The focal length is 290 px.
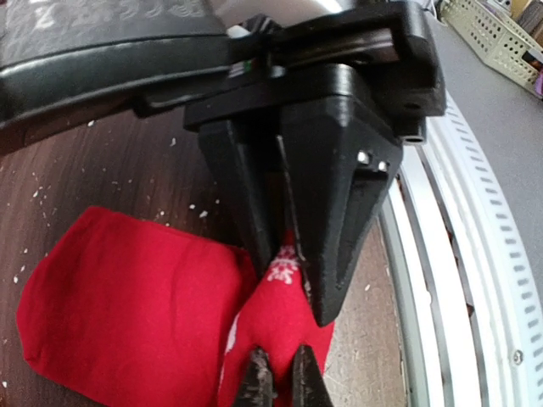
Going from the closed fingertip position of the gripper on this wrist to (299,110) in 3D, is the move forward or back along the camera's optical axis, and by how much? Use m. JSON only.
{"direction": "back", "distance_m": 0.022}

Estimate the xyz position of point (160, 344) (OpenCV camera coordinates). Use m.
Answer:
(-0.047, 0.053, 0.098)

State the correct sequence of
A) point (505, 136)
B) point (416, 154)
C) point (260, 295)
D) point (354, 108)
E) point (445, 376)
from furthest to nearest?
point (505, 136), point (416, 154), point (445, 376), point (260, 295), point (354, 108)

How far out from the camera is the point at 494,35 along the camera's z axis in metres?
0.322

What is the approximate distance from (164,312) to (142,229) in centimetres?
4.1

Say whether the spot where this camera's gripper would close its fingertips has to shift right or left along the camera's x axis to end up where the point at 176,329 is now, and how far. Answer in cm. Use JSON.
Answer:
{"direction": "left", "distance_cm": 4.2}

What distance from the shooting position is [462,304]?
0.141 meters

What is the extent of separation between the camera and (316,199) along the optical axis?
79 mm

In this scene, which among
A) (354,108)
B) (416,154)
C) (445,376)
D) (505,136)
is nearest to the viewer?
(354,108)

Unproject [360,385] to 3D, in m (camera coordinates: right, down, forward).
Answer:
(0.038, 0.081, 0.112)

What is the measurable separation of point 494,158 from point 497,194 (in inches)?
1.95

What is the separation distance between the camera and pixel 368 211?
0.107 meters

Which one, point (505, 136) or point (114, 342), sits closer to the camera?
point (114, 342)

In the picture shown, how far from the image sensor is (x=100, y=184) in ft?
0.449

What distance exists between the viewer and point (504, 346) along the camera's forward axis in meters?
0.129

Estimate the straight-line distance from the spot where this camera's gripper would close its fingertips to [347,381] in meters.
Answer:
0.044

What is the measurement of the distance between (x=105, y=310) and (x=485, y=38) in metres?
0.604

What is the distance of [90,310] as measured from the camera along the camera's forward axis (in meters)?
0.098

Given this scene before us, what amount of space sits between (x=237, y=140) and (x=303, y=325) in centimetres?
6.5

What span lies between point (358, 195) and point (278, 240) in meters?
0.036

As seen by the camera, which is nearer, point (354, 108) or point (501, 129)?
point (354, 108)

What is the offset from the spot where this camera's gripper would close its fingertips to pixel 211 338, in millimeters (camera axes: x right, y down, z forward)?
(-28, -2, 10)

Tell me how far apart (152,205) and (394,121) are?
4.71 inches

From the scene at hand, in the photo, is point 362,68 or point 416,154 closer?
point 362,68

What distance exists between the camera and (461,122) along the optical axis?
0.232 metres

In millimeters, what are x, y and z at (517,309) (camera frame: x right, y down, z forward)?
(165, 68, 143)

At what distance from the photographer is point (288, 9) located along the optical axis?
0.219 ft
